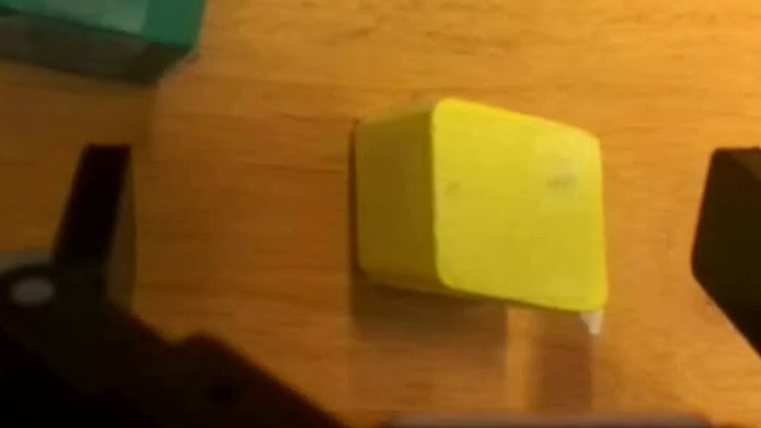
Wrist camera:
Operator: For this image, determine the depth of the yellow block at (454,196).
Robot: ~0.164 m.
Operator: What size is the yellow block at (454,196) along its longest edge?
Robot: ~0.043 m.
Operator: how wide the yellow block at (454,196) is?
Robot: ~0.029 m.
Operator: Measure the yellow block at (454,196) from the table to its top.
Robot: ~0.033 m.
